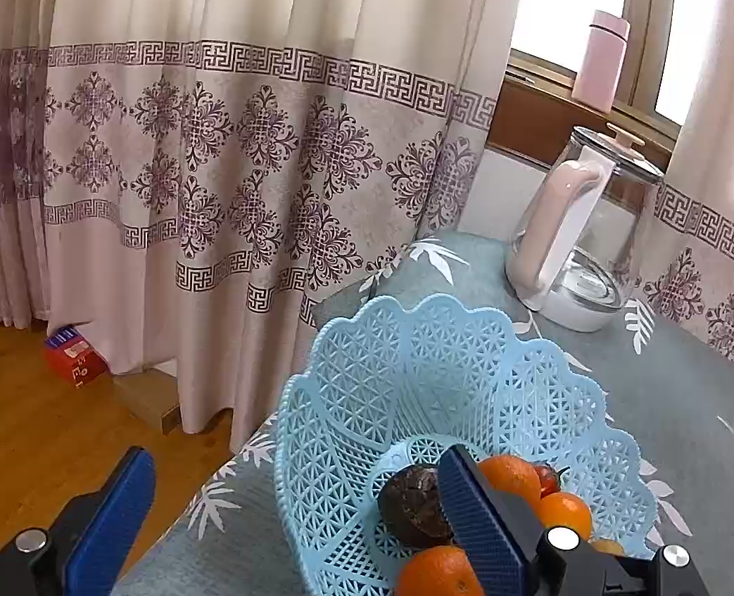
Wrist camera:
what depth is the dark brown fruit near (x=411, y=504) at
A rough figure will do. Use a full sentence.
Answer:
The dark brown fruit near (x=411, y=504) has a depth from the camera of 174 millimeters.
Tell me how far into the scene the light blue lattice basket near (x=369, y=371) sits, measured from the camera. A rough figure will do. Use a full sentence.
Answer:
The distance between the lens and the light blue lattice basket near (x=369, y=371) is 220 millimeters.
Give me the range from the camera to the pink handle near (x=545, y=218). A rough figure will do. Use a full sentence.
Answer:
The camera's distance to the pink handle near (x=545, y=218) comes out to 349 millimeters.
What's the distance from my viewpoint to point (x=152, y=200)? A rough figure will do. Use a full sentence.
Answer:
The camera sees point (x=152, y=200) at a depth of 809 millimeters.
